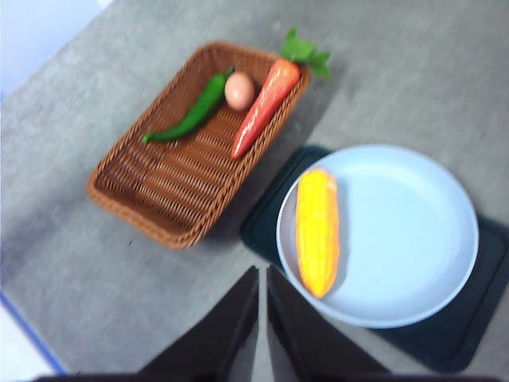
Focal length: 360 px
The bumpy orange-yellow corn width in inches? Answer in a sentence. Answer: The physical width of the bumpy orange-yellow corn comes out to 1.7 in.
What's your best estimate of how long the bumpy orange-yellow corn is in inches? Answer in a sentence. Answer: Physically, the bumpy orange-yellow corn is about 5.4 in in length.
